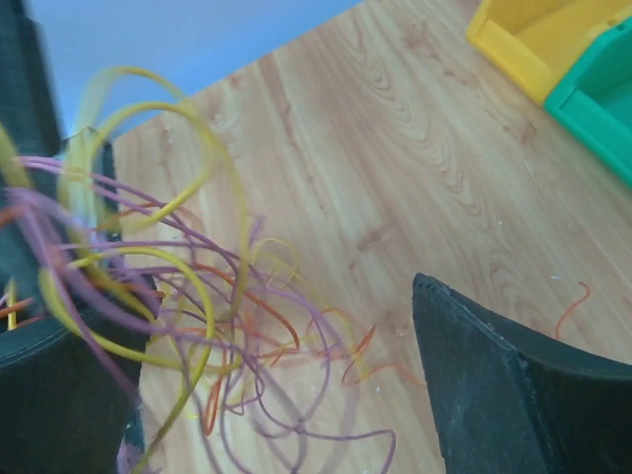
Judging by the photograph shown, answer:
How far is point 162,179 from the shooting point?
550 mm

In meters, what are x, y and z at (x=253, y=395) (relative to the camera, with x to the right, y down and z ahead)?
(-0.060, 0.150, 0.399)

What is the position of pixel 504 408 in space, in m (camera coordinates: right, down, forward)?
(0.035, 0.032, 0.081)

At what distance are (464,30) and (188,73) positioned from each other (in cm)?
37.9

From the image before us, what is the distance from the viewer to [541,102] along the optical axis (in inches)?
15.61

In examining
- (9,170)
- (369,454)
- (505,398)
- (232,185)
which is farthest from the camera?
(232,185)

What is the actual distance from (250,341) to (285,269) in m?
0.081

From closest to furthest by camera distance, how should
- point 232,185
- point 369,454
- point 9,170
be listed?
point 9,170
point 369,454
point 232,185

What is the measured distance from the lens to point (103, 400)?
0.105m

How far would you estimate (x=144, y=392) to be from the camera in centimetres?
43.5

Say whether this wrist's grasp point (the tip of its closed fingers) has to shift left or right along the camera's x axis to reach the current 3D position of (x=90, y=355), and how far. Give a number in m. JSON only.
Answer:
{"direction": "left", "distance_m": 0.042}

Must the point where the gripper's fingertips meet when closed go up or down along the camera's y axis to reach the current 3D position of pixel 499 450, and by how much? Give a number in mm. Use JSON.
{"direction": "down", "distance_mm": 24}

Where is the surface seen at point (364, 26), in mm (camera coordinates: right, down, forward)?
(62, -271, 544)

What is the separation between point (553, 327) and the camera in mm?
345

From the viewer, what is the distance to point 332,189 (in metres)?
0.461

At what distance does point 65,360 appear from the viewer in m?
0.089

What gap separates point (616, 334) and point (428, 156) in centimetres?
22.3

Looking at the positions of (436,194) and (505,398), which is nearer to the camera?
(505,398)

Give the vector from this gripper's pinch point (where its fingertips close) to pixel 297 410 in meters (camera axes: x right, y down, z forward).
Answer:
(-0.004, 0.139, 0.232)

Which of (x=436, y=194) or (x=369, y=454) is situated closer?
(x=369, y=454)

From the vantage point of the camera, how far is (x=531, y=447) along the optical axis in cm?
7.2

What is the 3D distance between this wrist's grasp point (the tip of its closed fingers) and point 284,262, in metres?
0.296

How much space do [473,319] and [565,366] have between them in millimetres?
30

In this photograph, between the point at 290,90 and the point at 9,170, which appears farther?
the point at 290,90

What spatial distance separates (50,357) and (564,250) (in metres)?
0.386

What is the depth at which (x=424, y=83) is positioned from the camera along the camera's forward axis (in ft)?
1.571

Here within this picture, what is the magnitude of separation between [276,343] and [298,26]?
1.473 ft
